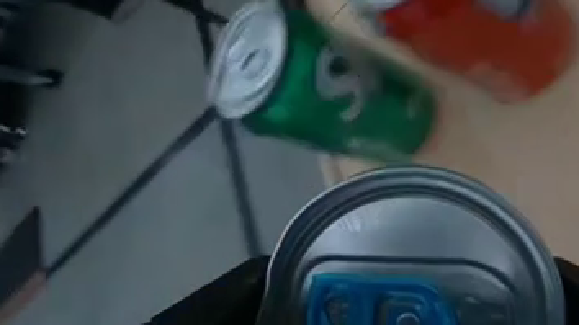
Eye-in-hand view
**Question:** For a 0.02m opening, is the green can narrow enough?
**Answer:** no

